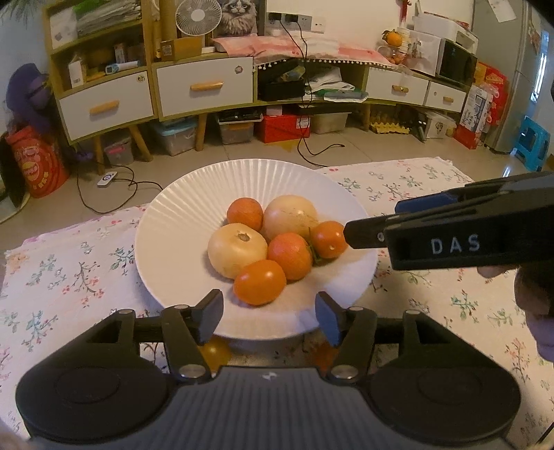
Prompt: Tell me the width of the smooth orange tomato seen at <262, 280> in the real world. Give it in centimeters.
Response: 3.1

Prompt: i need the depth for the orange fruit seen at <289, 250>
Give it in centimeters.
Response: 19.5

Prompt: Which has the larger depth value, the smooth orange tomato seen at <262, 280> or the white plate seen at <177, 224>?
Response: white plate

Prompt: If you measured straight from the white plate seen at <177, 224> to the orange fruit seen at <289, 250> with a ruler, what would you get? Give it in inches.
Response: 4.4

